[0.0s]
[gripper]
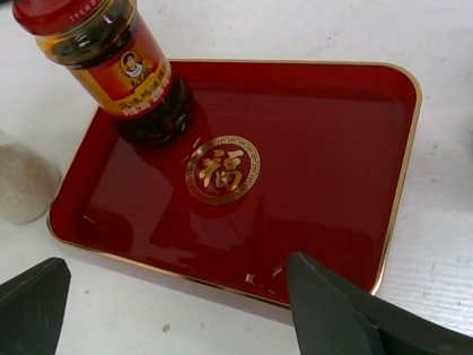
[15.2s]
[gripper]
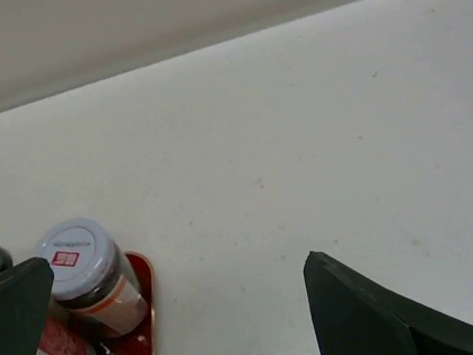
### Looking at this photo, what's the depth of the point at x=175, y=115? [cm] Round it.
52 cm.

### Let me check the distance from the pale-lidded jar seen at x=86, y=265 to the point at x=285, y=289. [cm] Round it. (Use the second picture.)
16 cm.

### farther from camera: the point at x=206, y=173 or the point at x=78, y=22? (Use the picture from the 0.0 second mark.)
The point at x=206, y=173.

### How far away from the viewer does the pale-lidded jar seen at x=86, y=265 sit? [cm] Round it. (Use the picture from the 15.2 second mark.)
29 cm.

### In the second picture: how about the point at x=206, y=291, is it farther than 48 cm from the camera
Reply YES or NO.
NO.

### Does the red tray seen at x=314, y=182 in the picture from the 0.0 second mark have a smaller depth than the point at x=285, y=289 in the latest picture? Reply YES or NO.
YES.

